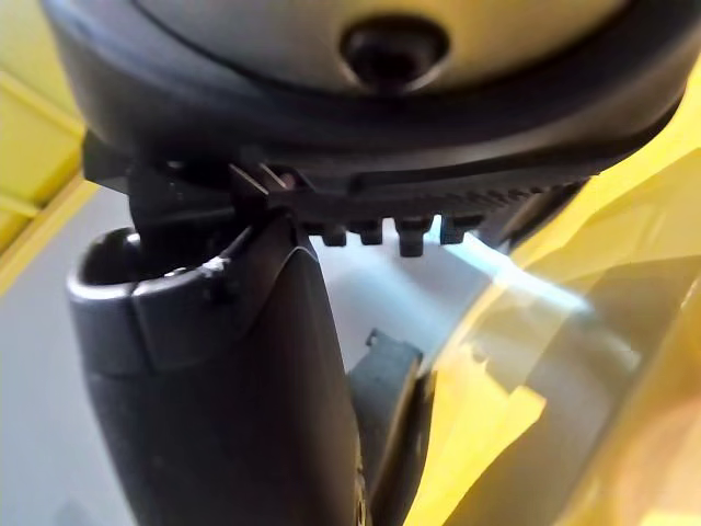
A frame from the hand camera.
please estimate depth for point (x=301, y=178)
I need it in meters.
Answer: It's about 0.071 meters away.
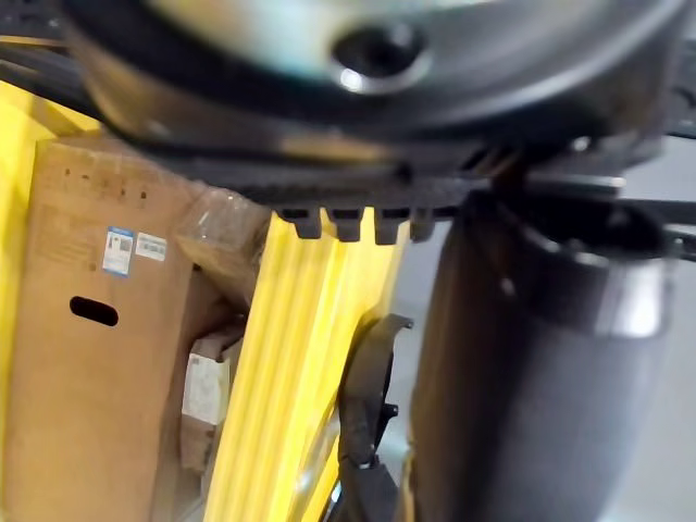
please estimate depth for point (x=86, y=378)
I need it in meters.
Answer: It's about 0.466 meters away.
